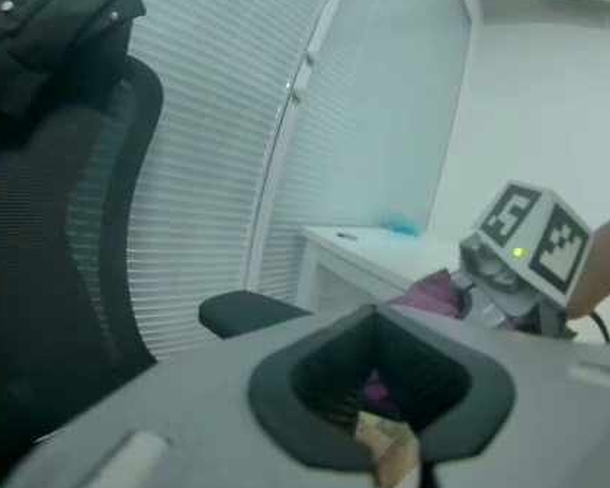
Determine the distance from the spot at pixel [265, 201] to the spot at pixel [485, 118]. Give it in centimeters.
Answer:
145.8 centimeters.
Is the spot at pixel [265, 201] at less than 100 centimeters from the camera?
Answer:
Yep.
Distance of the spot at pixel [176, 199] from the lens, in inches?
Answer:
17.4 inches.
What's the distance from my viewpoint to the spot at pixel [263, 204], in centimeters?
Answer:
53.9 centimeters.
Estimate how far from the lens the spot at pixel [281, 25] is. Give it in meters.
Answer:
0.380 meters.
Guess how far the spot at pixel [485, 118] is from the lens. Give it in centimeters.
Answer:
92.8 centimeters.
